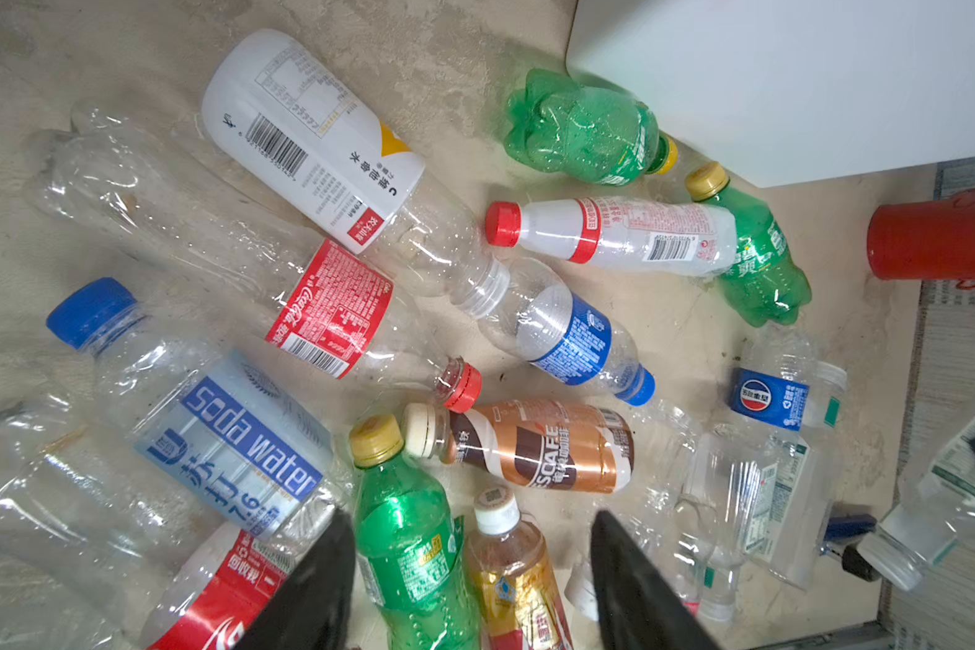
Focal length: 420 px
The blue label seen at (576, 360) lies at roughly 28.3 cm from the camera.
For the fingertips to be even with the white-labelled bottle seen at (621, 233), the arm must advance 22.3 cm.
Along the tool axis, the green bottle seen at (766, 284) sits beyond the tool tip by 26.5 cm.
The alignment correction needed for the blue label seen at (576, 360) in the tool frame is 7.4 cm right and 7.8 cm down.
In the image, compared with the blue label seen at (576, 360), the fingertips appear lower.
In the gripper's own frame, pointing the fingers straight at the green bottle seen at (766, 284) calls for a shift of 26.3 cm right and 7.1 cm down.
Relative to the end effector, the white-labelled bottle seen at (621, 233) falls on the right.
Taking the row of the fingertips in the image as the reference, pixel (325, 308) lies above it.
